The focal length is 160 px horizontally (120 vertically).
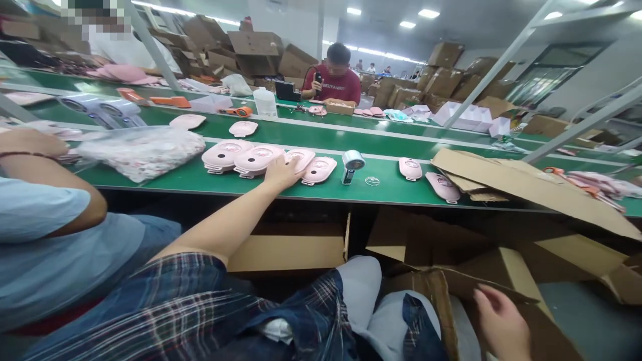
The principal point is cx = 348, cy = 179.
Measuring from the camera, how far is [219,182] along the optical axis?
463 millimetres

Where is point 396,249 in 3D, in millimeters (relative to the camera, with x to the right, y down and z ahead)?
(225, 436, 736)

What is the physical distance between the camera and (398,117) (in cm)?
132.5

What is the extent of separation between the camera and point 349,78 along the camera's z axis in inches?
54.46

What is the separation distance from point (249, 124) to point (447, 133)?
1.556 m

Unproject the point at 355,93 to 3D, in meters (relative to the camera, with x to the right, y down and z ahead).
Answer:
(0.067, -1.077, 1.493)

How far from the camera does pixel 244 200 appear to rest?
31.5 centimetres

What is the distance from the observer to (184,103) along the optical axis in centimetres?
77.8

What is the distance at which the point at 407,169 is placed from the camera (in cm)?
62.2

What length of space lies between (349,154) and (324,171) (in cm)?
12.4

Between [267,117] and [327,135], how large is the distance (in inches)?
28.59

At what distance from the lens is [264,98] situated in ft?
2.472

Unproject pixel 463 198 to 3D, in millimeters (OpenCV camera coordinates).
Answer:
(411, 92, 559)

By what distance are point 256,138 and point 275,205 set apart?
1.430ft

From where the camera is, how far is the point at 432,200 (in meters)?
0.529

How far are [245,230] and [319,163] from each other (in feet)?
1.076

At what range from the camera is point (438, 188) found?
0.569 meters
